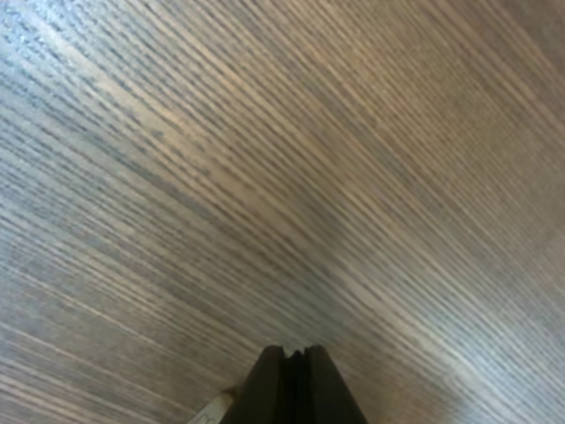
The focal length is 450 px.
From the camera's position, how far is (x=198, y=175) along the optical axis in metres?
0.15

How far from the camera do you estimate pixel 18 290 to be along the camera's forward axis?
0.458 ft

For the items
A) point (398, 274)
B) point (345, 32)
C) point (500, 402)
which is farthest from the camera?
point (500, 402)

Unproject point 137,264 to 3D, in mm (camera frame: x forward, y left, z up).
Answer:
(148, 47, -17)

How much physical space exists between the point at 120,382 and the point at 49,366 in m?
0.02

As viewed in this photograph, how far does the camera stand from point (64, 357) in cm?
14.7

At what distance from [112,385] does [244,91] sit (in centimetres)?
10.7

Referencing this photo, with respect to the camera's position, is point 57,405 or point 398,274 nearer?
point 57,405

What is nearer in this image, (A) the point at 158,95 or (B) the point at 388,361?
(A) the point at 158,95

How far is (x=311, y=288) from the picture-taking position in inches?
6.56

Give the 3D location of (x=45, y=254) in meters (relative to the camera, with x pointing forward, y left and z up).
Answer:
(0.140, 0.072, -0.013)

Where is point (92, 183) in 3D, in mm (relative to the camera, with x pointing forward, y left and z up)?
(139, 57, 9)

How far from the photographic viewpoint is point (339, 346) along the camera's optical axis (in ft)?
0.57

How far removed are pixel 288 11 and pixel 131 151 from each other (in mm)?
66

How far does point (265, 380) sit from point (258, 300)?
0.281ft

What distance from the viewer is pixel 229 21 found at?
140 millimetres

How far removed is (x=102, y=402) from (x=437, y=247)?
0.13 m

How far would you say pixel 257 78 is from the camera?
0.15 meters

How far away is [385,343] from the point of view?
0.18 metres

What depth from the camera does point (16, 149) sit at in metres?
0.13

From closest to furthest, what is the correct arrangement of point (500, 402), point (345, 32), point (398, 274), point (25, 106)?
point (25, 106)
point (345, 32)
point (398, 274)
point (500, 402)

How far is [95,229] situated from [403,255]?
11.1 centimetres
